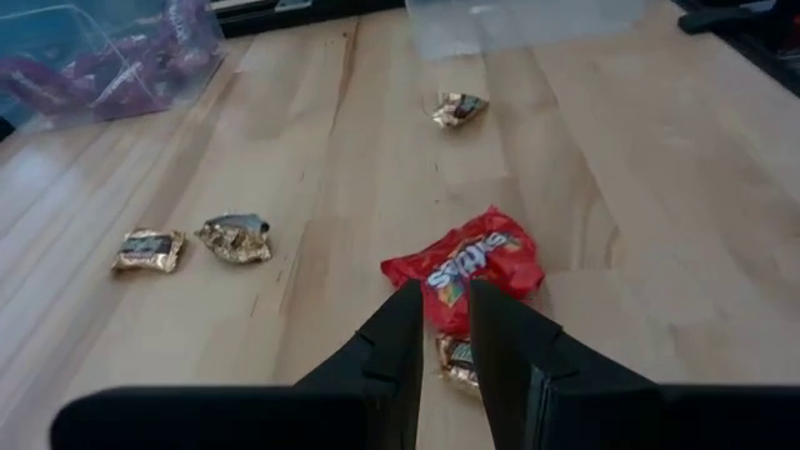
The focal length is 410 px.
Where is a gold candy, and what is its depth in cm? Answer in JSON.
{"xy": [231, 233], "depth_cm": 24.8}
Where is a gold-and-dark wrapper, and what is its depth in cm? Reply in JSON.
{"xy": [151, 248], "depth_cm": 26.0}
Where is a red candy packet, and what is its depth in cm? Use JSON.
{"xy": [484, 250], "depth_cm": 19.8}
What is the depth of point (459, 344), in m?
0.179
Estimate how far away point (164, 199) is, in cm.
31.4
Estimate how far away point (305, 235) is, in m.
0.260
